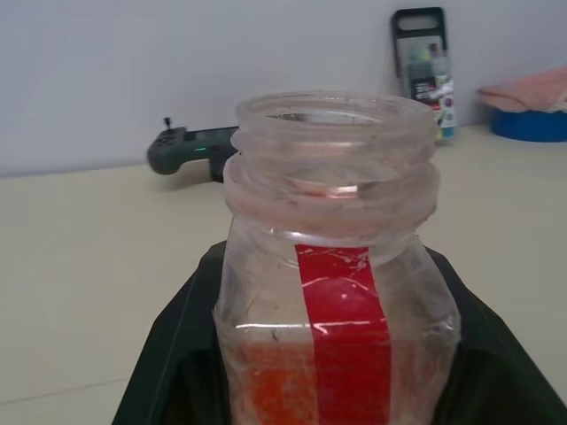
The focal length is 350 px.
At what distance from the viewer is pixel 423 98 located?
502mm

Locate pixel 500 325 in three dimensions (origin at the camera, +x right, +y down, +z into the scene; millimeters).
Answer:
(42, 22, 68)

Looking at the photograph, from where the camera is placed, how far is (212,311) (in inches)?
2.52

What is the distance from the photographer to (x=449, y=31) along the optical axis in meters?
0.54

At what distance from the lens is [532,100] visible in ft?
1.61

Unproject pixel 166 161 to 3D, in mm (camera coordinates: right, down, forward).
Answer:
(-136, -63, 404)

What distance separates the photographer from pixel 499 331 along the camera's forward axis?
0.216ft

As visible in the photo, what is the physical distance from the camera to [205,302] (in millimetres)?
65

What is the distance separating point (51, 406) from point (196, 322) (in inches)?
7.32

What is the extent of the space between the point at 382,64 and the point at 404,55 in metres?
0.04

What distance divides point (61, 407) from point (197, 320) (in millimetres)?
182

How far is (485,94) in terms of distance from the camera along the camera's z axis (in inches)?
21.87

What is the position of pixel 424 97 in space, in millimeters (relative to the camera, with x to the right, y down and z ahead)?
(204, -171, 503)

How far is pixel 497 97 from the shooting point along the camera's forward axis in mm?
532

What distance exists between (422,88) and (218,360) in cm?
53.4

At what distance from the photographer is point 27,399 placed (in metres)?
0.19
